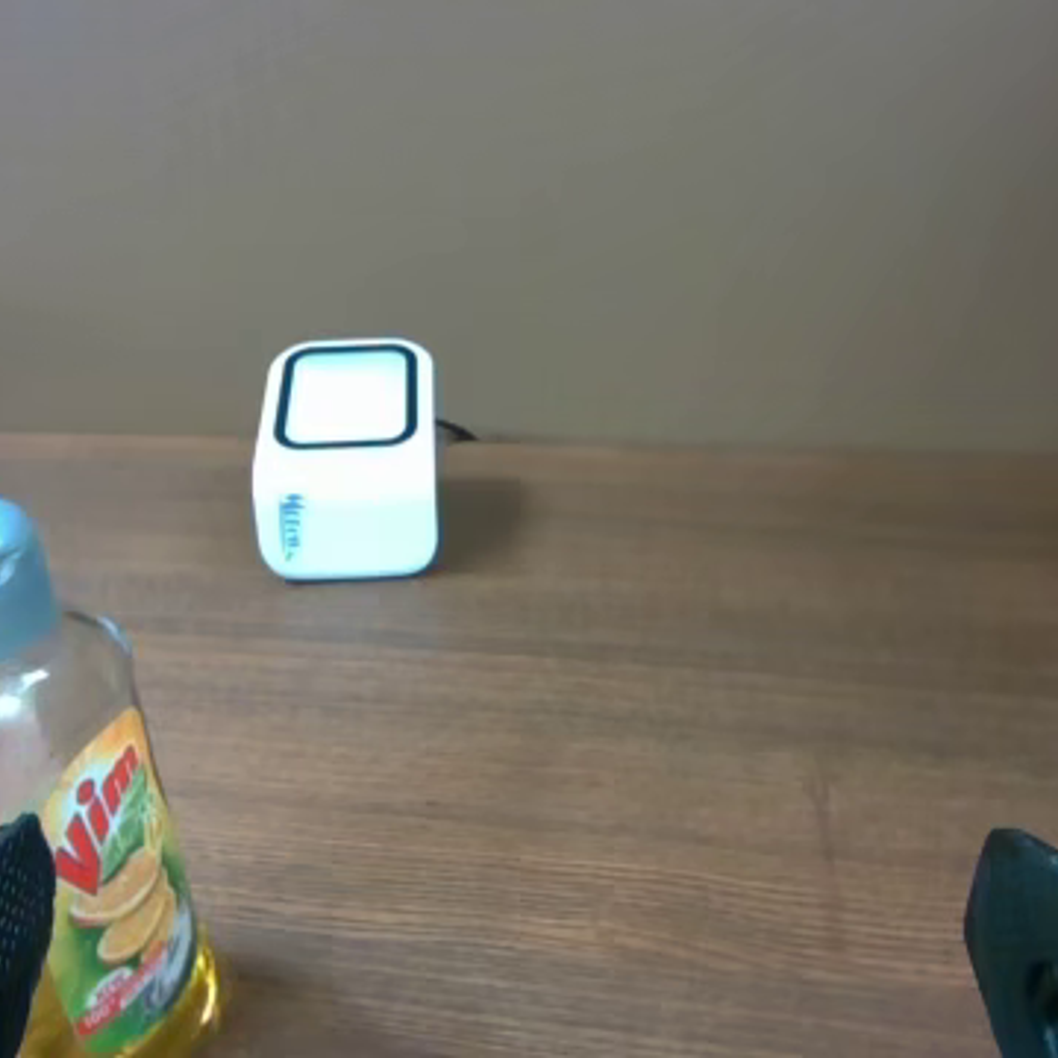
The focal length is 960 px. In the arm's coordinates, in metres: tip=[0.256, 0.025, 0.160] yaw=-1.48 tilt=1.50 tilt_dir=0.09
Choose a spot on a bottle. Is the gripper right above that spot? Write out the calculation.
Bottle: at (13, 730)
Where the gripper would land: below the image
Gap right in the image ≈ -0.105 m
Gap up in the image ≈ 0.086 m
Image right, in the arm's axes = (cos(yaw), sin(yaw)) = (cos(-1.48), sin(-1.48)) = (0.091, -0.996)
Image up, in the arm's axes = (-sin(yaw), cos(yaw)) = (0.996, 0.091)
Move = gap right × image right + gap up × image up = -0.105 × (0.091, -0.996) + 0.086 × (0.996, 0.091) = (0.076, 0.112) m
Target = tip + move = (0.256, 0.025) + (0.076, 0.112) = (0.332, 0.137) m
Length of the move = √(0.076² + 0.112²) = 0.135 m
Lined up (within 0.02 m)? 0.135 ≥ 0.02, so no
